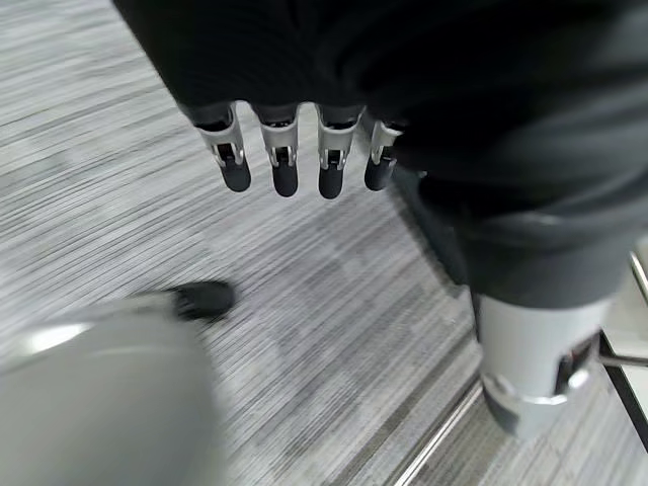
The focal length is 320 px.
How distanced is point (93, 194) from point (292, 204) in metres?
0.354

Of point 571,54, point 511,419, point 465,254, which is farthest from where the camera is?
point 511,419

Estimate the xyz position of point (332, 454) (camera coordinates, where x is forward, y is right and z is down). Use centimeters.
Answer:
(64.4, 0.4, 39.3)

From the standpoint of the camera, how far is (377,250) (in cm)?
76.2

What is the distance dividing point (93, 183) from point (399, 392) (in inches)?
29.18

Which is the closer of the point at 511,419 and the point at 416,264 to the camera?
the point at 511,419

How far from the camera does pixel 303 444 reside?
0.622m

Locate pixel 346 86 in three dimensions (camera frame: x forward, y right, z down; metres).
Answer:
(0.071, 0.004, -0.039)

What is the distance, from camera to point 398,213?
2.633 ft

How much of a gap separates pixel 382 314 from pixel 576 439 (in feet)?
2.548

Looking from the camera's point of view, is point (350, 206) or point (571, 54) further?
point (350, 206)

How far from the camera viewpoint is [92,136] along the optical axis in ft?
1.843

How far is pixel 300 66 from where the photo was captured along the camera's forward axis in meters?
0.068

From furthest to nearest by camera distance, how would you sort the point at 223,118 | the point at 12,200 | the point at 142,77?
1. the point at 142,77
2. the point at 12,200
3. the point at 223,118

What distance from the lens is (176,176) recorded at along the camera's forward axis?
60.5 centimetres

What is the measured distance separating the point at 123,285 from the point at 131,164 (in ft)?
0.723

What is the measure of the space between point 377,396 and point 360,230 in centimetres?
37.9

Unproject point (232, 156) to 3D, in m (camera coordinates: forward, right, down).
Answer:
(0.157, -0.049, -0.052)

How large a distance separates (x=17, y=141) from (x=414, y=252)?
0.805m

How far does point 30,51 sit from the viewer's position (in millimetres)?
541

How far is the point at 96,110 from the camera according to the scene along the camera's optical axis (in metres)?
0.571

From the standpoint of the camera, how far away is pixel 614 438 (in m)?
1.027

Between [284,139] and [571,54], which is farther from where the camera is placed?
[284,139]
